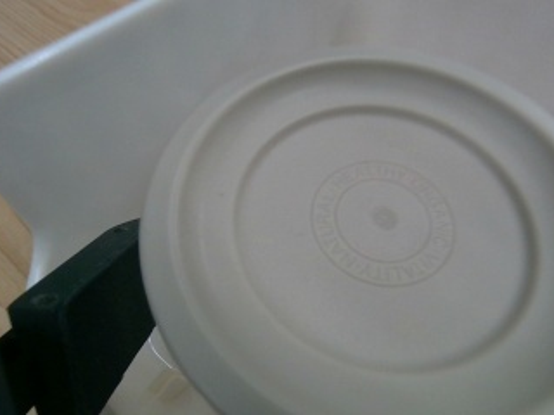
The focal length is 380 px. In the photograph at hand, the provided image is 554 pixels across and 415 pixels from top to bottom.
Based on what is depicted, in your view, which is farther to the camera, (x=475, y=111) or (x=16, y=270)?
(x=16, y=270)

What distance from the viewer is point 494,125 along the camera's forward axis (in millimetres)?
69

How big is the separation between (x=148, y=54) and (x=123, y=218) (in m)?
0.046

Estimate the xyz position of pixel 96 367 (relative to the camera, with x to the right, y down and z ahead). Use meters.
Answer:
(-0.033, 0.029, 0.072)

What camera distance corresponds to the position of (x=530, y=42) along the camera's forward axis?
103mm

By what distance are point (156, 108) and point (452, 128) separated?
77mm

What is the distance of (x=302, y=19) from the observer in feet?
0.423

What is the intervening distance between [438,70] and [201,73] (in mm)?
68

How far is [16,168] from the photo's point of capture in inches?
3.28

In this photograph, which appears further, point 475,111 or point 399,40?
point 399,40

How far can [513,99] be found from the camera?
70 mm

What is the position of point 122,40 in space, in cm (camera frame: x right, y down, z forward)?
(-3.6, -3.9, 9.0)

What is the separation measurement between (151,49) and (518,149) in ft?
0.286

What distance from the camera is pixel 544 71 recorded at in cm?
10.5

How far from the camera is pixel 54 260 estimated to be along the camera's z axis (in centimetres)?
9.8

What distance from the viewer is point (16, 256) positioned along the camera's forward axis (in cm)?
15.7

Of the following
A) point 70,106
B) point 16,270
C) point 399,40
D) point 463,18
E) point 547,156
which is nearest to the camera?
point 547,156
